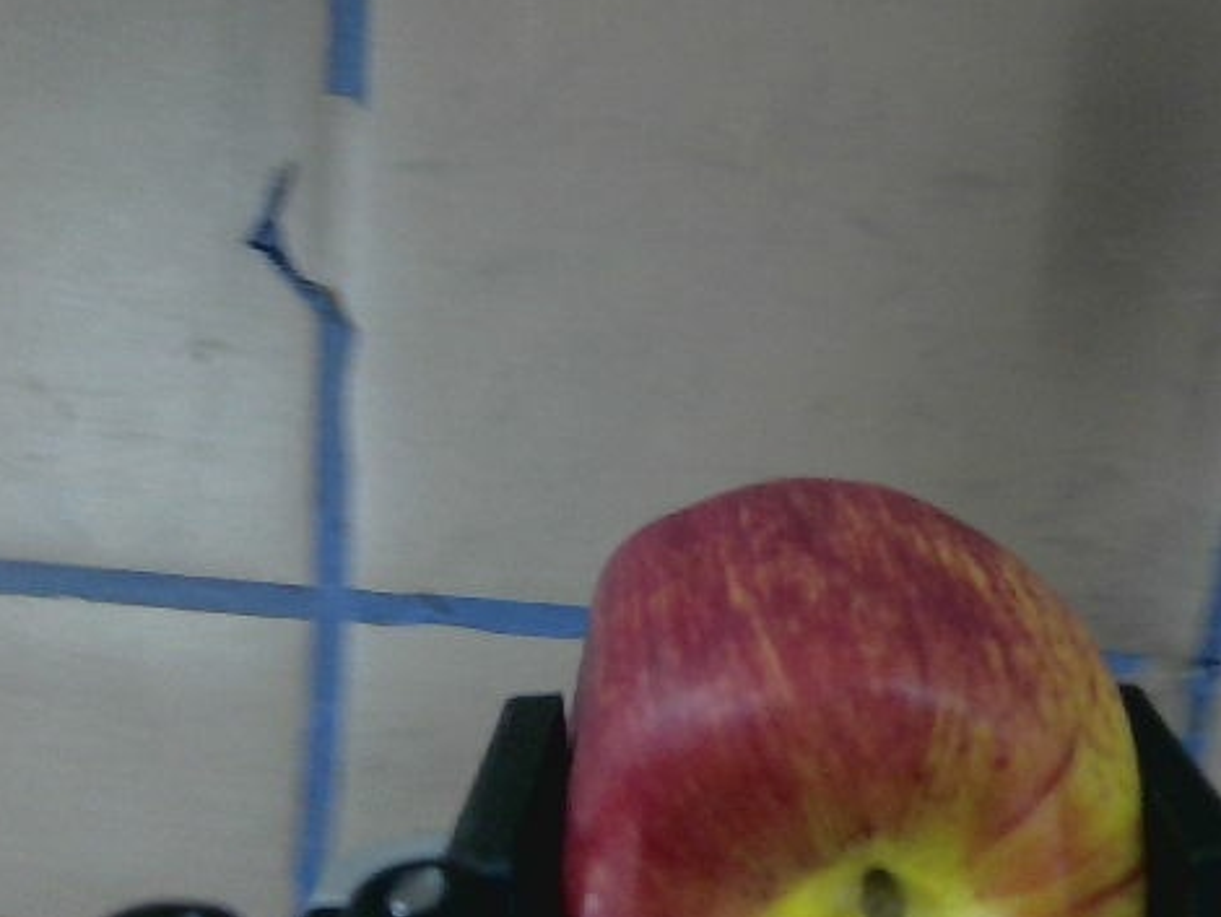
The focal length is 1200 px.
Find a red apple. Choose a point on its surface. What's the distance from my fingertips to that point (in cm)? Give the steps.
Where the fingertips would meet: at (822, 754), depth ≈ 16.0 cm
Red apple: at (848, 726), depth ≈ 11.3 cm
Ahead = object depth − fingertip depth = 11.3 − 16.0 = -4.7 cm
Right of the fingertips ≈ -0.1 cm
Down from the fingertips ≈ -2.0 cm
Distance = √(ahead² + right² + down²) = √((-4.7)² + (-0.1)² + (-2.0)²) = 5.1 cm
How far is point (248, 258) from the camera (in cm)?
30.0
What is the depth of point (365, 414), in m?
0.31
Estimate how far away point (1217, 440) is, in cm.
30.9
